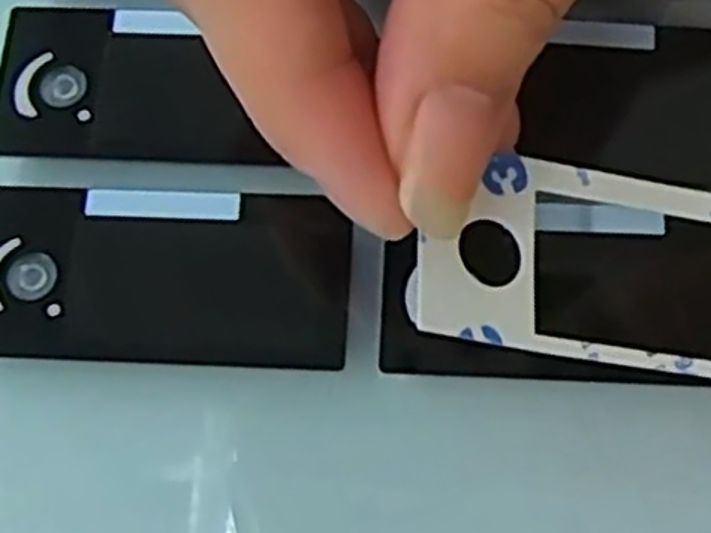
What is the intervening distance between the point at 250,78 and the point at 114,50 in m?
0.06

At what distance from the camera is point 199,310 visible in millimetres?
151

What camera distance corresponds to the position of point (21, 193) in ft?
0.52

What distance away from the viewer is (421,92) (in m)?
0.12

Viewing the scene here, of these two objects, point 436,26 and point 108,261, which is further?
point 108,261

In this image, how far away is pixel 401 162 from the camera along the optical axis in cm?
12.2

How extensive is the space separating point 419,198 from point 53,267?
0.210ft

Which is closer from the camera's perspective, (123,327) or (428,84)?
(428,84)

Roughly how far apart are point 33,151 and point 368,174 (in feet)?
0.22

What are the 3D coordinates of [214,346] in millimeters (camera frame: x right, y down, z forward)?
(-21, 12, 149)

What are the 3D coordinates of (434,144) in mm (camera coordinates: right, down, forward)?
(10, -15, 122)

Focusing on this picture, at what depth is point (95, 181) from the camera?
0.16 metres

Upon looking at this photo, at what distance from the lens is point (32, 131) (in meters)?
0.16

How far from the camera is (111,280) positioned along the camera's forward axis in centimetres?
15.4

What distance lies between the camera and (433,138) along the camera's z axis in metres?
0.12

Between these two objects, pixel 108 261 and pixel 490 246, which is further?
pixel 108 261

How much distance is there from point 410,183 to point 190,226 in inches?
1.83

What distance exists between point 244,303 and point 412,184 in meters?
0.04

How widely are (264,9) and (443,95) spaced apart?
24 millimetres

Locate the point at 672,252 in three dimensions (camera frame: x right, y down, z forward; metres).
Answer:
(0.047, -0.002, 0.149)

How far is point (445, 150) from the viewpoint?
0.402 ft
